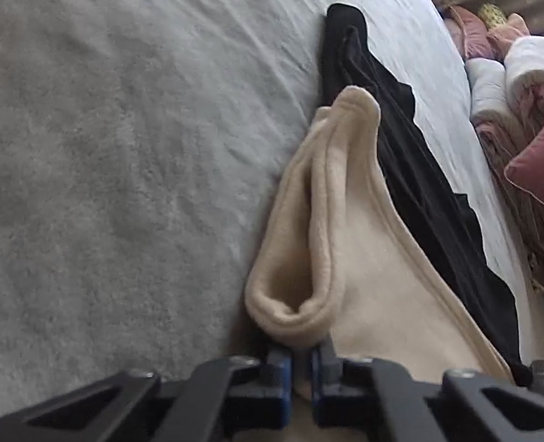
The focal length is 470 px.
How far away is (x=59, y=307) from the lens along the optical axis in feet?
0.319

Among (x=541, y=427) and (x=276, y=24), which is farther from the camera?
(x=276, y=24)

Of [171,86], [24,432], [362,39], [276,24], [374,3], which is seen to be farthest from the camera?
[374,3]

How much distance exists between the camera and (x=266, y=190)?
18.4 centimetres

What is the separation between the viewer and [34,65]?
108mm

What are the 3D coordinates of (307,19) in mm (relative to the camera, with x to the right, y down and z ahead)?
(23, -138, 299)

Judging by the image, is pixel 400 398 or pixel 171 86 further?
pixel 171 86

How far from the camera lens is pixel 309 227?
171 millimetres

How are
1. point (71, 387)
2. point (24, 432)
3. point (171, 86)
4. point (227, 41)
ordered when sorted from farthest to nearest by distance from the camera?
point (227, 41) → point (171, 86) → point (71, 387) → point (24, 432)

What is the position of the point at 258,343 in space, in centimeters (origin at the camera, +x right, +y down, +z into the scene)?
(-0.5, 3.9, 14.5)

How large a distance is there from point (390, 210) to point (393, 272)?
0.114ft

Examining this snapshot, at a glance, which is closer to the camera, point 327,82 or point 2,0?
point 2,0

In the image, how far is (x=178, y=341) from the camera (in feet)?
0.402

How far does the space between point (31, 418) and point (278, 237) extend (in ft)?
0.350

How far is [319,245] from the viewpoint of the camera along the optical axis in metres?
0.158

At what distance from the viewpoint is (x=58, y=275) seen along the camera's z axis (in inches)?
3.92

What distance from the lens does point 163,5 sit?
163mm

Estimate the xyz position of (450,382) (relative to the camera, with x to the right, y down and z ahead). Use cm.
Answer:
(3.7, 3.3, 8.8)

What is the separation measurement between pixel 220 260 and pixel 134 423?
0.074m

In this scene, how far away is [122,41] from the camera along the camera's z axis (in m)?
0.138

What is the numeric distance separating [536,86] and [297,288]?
1034mm

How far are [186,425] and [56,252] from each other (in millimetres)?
52

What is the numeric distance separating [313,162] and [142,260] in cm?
9.4
